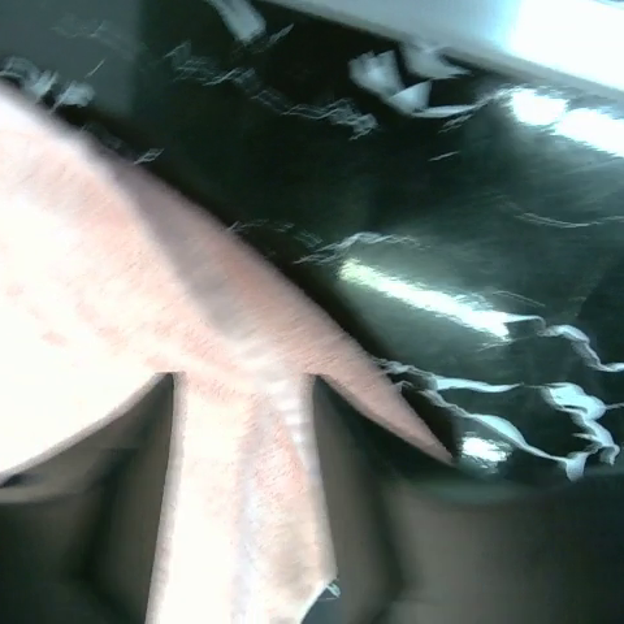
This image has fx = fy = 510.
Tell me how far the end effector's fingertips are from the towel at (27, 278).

About 0.141 m.

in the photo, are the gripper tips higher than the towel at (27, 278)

No.

